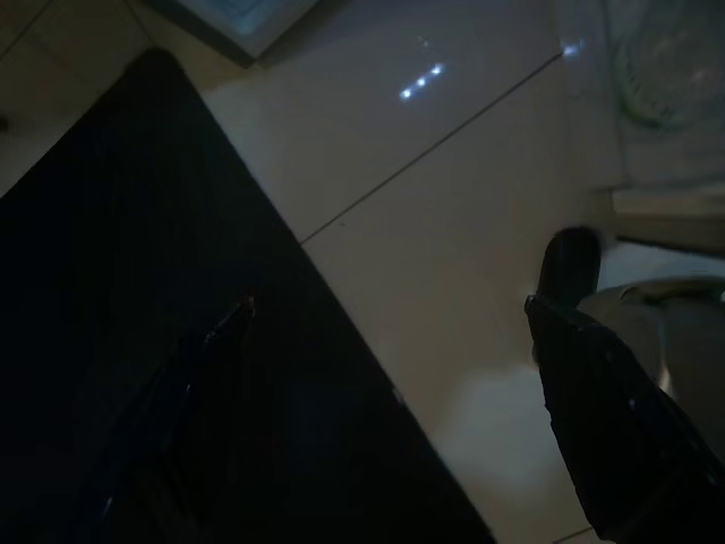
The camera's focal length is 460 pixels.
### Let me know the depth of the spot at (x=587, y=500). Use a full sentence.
The spot at (x=587, y=500) is at a depth of 9 cm.

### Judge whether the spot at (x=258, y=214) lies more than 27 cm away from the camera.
yes

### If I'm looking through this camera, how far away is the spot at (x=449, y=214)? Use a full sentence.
Seen from the camera, the spot at (x=449, y=214) lies at a depth of 62 cm.

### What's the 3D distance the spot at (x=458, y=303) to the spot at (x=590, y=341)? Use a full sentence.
Taking depth into account, the spot at (x=458, y=303) and the spot at (x=590, y=341) are 56 cm apart.

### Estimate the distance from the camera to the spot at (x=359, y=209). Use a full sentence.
Measured from the camera, the spot at (x=359, y=209) is 65 cm away.

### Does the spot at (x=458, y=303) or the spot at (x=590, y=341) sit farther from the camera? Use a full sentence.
When the spot at (x=458, y=303) and the spot at (x=590, y=341) are compared by camera distance, the farther is the spot at (x=458, y=303).

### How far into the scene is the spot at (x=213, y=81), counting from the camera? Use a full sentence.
The spot at (x=213, y=81) sits 67 cm from the camera.

